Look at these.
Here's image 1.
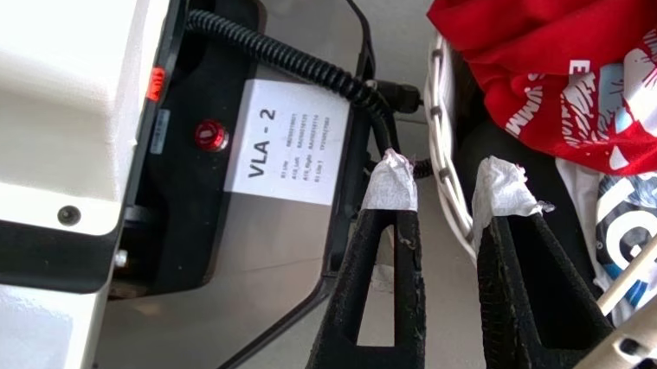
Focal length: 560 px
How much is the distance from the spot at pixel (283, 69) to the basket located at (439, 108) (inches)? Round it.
7
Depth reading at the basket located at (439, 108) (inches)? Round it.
15
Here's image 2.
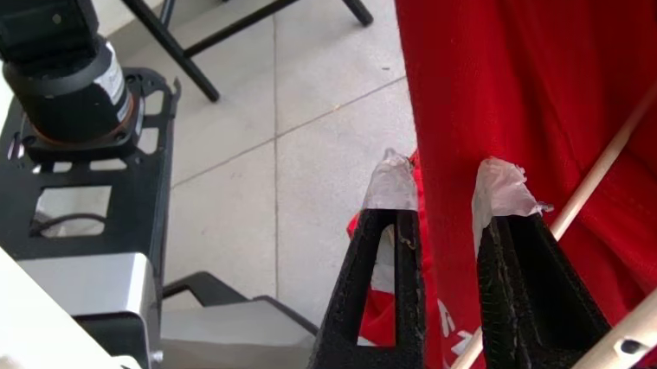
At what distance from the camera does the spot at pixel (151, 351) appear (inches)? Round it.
18
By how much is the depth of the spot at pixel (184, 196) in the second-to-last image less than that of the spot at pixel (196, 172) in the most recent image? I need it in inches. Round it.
30
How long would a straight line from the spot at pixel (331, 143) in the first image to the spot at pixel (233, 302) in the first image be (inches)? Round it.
6
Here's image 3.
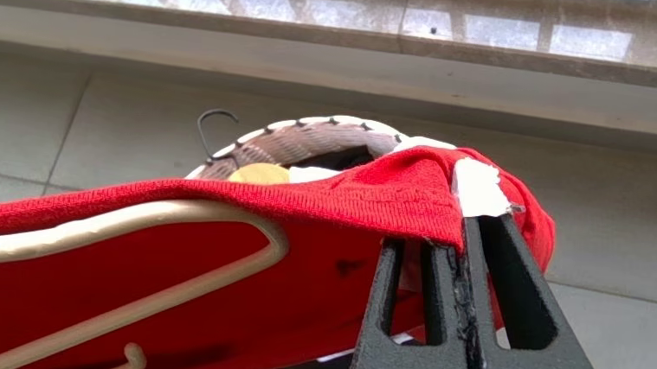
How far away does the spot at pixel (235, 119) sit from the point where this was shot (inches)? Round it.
43
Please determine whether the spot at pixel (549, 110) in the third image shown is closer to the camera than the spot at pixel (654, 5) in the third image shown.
No.
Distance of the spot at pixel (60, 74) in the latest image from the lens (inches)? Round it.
48
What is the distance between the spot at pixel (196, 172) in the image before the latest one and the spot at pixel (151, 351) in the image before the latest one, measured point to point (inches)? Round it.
34
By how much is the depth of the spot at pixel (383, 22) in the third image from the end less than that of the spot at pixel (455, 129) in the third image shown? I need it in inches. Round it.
8
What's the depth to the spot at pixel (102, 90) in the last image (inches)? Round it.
47
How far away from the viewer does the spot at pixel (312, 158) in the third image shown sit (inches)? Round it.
28
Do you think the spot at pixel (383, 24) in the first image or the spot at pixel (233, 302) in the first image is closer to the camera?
spot at pixel (233, 302) in the first image
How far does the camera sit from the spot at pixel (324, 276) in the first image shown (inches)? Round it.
19
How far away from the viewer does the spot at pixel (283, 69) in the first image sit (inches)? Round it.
19
